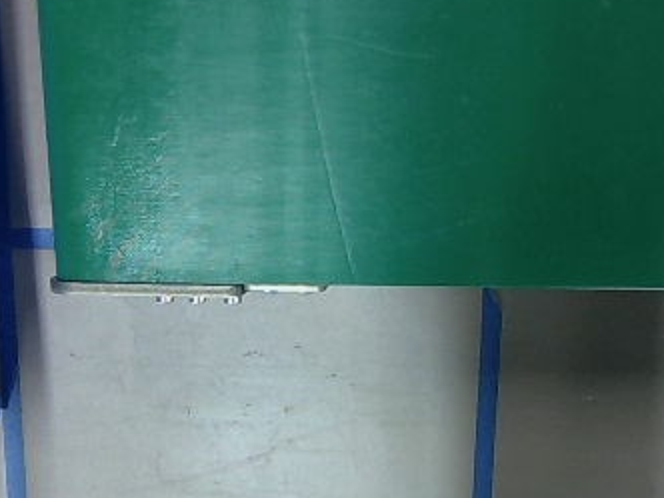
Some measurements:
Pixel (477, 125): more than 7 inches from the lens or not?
yes
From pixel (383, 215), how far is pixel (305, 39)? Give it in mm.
My estimate is 75 millimetres.
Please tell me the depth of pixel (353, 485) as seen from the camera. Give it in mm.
It's 468 millimetres away.
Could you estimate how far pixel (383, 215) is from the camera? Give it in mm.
I'd say 380 millimetres.
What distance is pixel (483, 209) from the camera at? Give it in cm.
Looks like 38 centimetres.
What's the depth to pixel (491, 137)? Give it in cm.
Pixel (491, 137) sits about 37 centimetres away.
